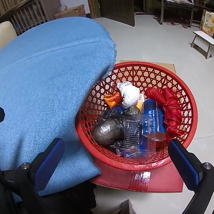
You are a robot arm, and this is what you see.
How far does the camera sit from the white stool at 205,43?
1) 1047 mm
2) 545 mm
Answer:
1
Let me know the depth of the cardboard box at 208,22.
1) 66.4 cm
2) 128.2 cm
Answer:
2
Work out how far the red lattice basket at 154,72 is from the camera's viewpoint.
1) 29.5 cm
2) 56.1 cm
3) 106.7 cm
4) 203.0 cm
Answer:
1
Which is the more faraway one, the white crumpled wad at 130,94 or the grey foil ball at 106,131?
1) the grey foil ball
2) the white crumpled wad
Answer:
2
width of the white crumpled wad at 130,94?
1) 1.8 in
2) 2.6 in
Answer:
1
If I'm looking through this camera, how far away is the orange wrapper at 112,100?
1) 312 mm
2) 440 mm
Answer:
1
